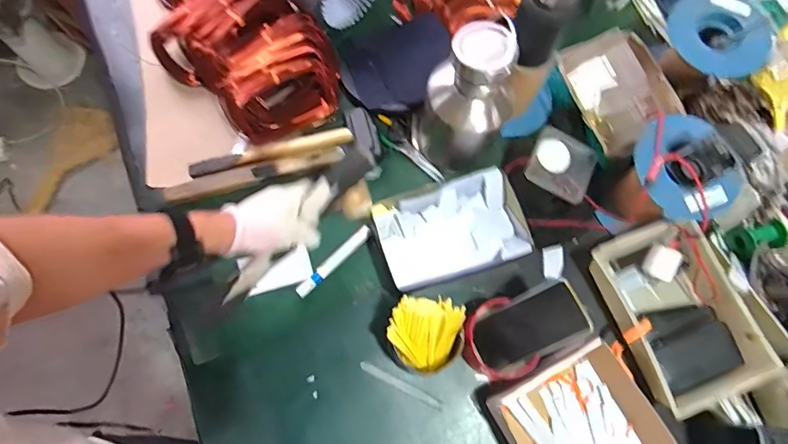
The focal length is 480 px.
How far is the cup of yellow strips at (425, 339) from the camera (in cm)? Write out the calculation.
Edge pixels: (385, 334), (462, 334)
True size across the line of sight ~ 10.6 cm
Size in the image = 462 - 385 = 77 px
Distance from the camera = focal length * true size / size in the image = 480 * 10.6 / 77 = 66.1 cm
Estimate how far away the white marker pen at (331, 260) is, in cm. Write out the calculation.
Edge pixels: (298, 295), (369, 228)
True size across the line of sight ~ 14.5 cm
Size in the image = sqrt((369 - 298)**2 + (295 - 228)**2) = 98 px
Distance from the camera = focal length * true size / size in the image = 480 * 14.5 / 98 = 71.0 cm
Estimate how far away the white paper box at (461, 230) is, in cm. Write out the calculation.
Edge pixels: (380, 251), (520, 208)
True size across the line of sight ~ 22.1 cm
Size in the image = sqrt((520 - 380)**2 + (251 - 208)**2) = 146 px
Distance from the camera = focal length * true size / size in the image = 480 * 22.1 / 146 = 72.7 cm
